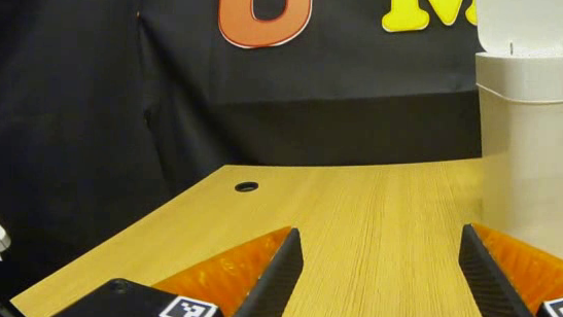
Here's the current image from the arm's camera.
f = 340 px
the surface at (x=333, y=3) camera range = 26 inches.
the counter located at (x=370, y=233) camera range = 18 inches.
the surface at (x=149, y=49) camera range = 33 inches.
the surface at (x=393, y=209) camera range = 20 inches.
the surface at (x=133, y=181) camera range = 34 inches.
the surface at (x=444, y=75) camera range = 24 inches.
